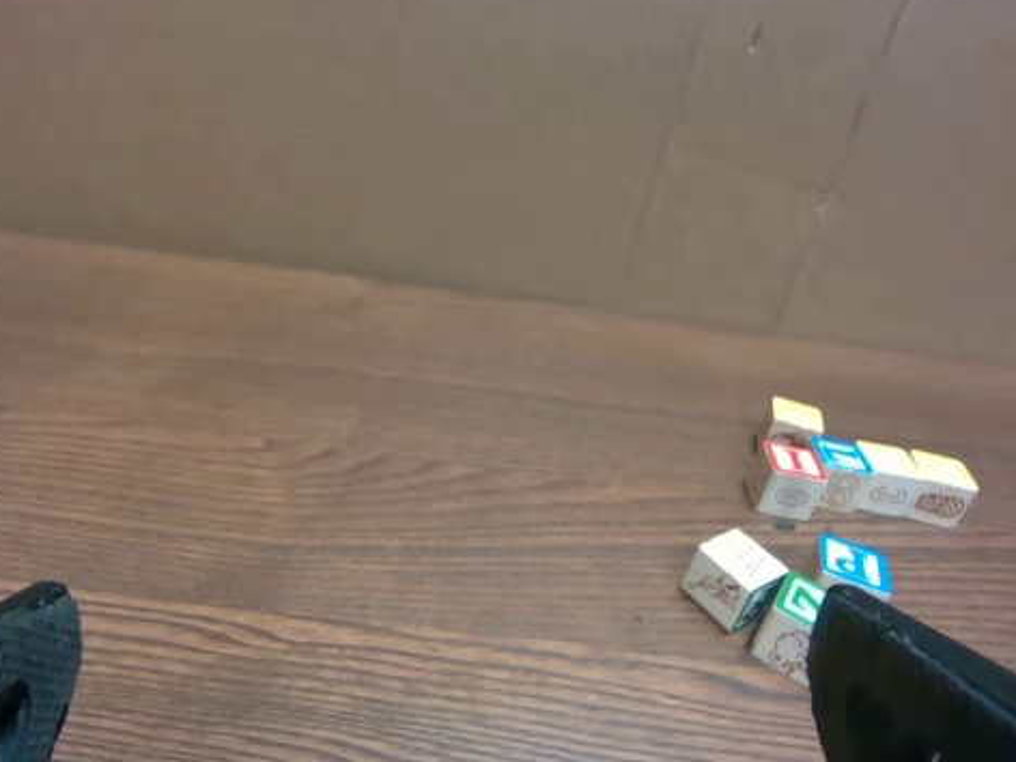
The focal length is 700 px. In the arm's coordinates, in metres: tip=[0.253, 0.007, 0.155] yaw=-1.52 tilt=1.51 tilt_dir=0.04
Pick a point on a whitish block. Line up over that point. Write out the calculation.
Whitish block: pixel (735, 577)
Spot straight below the gripper: below the picture
Error right in the picture: about 0.156 m
Error up in the picture: about 0.158 m
Picture right, in the arm's axes = (cos(yaw), sin(yaw)) = (cos(-1.52), sin(-1.52)) = (0.051, -0.999)
Picture up, in the arm's axes = (-sin(yaw), cos(yaw)) = (0.999, 0.051)
Move = error right * picture right + error up * picture up = 0.156 * (0.051, -0.999) + 0.158 * (0.999, 0.051) = (0.166, -0.148) m
Target = tip + move = (0.253, 0.007) + (0.166, -0.148) = (0.419, -0.141) m
Distance to move = sqrt(0.166^2 + (-0.148)^2) = 0.222 m
Lined up to begin with (within 0.02 m)? 0.222 >= 0.02, so no
